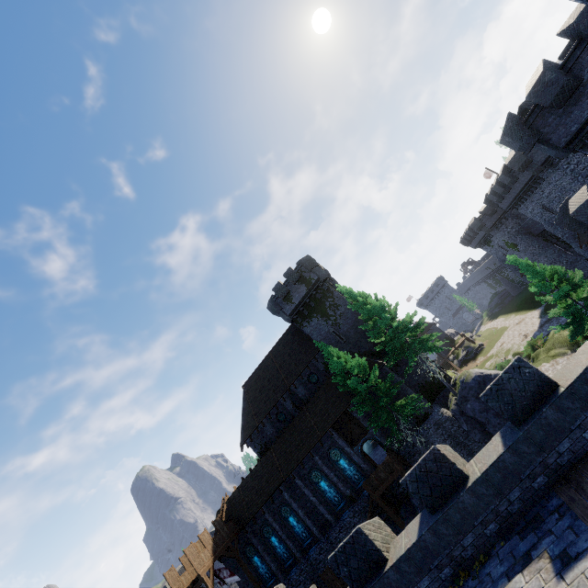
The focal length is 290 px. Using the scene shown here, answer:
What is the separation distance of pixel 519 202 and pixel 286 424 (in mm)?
39965

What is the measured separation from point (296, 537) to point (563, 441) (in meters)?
31.0

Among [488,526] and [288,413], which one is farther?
[288,413]

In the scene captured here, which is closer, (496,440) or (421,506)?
(496,440)

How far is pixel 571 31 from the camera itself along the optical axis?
1367 centimetres

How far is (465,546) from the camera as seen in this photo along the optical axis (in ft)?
22.1

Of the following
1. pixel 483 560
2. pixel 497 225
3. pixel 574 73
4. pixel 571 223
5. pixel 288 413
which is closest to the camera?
pixel 483 560

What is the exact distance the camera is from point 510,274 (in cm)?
6725

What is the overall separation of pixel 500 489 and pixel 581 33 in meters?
19.6

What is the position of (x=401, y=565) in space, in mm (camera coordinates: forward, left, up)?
(7129, -2595, -6583)

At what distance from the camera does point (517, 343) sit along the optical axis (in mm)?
45344

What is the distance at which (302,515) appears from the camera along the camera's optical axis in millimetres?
28406

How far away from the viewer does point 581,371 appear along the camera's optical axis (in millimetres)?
6402

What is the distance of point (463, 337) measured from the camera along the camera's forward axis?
6219 centimetres

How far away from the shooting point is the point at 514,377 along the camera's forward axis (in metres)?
7.00

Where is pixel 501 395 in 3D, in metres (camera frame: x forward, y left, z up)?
(7.05, -4.97, -2.43)

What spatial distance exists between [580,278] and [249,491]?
35.6m

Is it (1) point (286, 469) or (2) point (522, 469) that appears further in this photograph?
(1) point (286, 469)

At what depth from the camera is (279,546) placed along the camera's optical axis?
2934cm

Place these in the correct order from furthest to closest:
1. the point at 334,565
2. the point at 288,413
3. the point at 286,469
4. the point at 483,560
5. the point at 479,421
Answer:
the point at 288,413, the point at 286,469, the point at 479,421, the point at 334,565, the point at 483,560

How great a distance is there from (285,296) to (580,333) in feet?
84.2

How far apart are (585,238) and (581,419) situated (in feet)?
130

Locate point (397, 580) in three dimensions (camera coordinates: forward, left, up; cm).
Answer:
(712, -250, -693)
